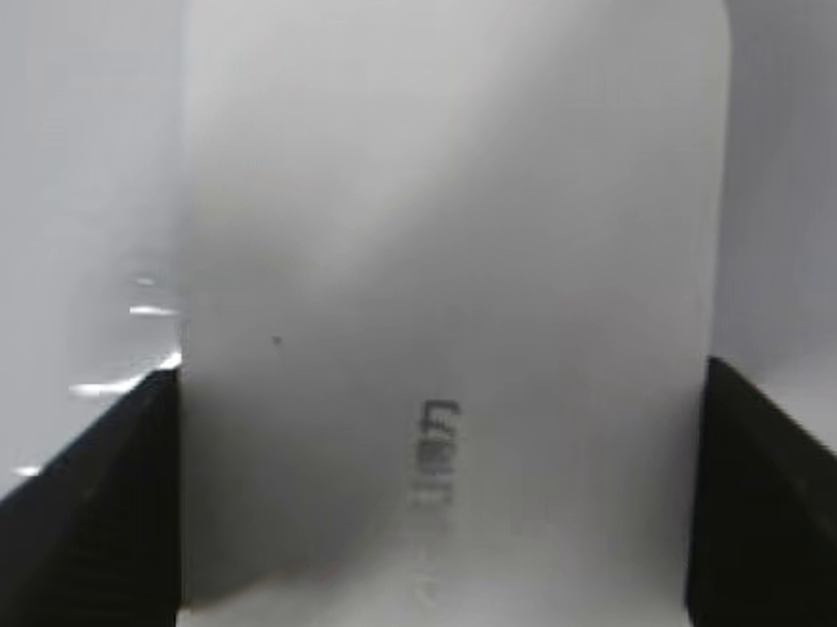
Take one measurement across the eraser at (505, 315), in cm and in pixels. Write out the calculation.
Physical size ~ 6.0 cm
Endpoints: (180, 308), (709, 321)
Apparent size = sqrt((709 - 180)**2 + (321 - 308)**2) = 529 px
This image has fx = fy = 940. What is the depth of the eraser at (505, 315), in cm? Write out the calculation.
Distance from the camera = focal length * physical size / apparent size = 940 * 6.0 / 529 = 10.7 cm
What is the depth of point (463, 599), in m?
0.108
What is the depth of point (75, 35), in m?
0.140
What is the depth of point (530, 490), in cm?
10.6
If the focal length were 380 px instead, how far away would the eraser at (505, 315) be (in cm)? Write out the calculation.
Distance from the camera = focal length * physical size / apparent size = 380 * 6.0 / 529 = 4.3 cm
